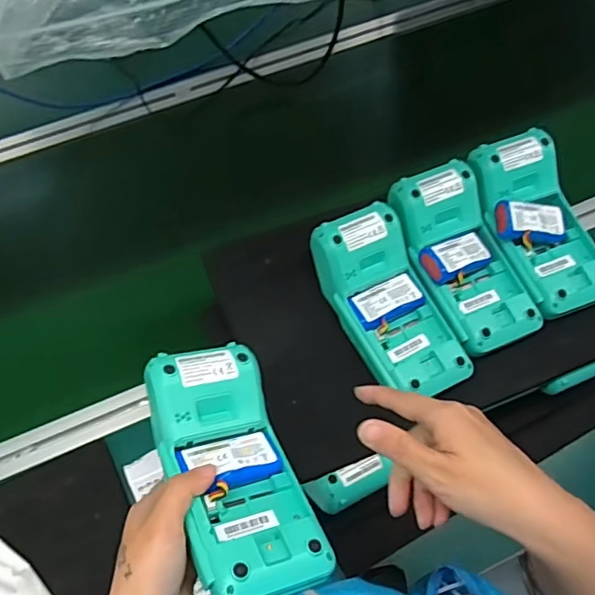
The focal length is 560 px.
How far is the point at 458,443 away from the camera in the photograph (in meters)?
0.30

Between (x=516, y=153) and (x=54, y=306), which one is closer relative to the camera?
(x=516, y=153)

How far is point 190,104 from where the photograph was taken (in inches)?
34.21

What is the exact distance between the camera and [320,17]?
0.95 meters

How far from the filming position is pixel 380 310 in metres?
0.49

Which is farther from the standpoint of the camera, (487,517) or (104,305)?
(104,305)

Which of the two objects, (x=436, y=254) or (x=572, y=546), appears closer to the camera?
(x=572, y=546)

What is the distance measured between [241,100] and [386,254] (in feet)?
1.53

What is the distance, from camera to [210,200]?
0.92 m

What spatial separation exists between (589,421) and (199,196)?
646 millimetres

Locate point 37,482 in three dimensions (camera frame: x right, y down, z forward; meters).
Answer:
(-0.269, 0.193, 0.549)

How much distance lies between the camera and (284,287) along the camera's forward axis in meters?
0.56

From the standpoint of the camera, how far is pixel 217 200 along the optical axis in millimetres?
924

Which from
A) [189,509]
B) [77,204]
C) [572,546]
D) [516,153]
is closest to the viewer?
[572,546]

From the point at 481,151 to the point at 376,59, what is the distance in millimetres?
460

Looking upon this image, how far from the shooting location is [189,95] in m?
0.87

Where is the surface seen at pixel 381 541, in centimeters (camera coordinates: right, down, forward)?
(8.1, 23.5, 50.9)

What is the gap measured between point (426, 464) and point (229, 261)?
311 millimetres

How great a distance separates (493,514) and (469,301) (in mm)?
255

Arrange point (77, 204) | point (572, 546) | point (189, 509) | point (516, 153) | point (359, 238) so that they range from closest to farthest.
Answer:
point (572, 546), point (189, 509), point (359, 238), point (516, 153), point (77, 204)

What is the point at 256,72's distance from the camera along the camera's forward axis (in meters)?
0.85

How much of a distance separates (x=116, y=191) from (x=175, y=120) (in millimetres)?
144

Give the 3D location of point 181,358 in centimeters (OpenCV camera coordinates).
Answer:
(-8.0, 4.4, 38.0)
